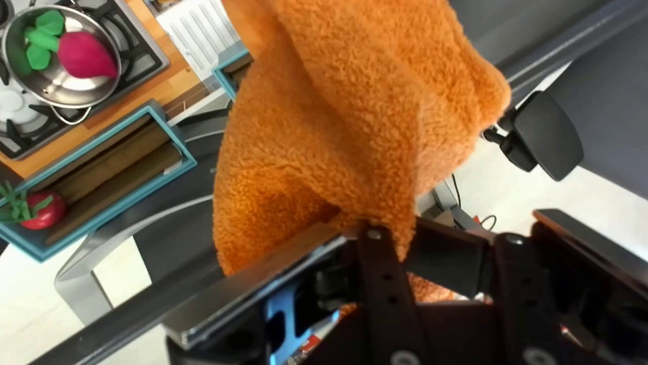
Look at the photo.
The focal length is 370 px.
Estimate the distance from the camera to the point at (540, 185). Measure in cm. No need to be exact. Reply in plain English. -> It's roughly 199 centimetres from the lens.
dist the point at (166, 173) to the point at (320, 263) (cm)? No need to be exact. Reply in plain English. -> Close to 44 centimetres.
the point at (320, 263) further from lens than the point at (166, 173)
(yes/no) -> No
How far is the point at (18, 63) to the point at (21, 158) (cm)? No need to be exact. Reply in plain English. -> Somewhere around 16 centimetres.
